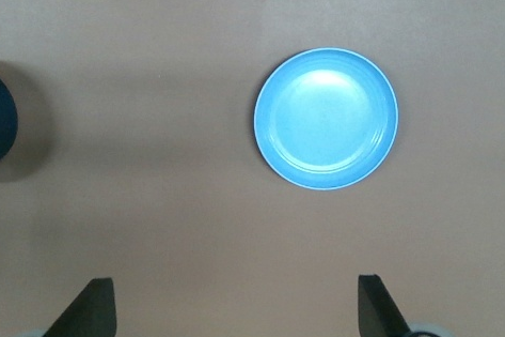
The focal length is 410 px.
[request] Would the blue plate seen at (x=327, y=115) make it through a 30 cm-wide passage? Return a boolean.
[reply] True
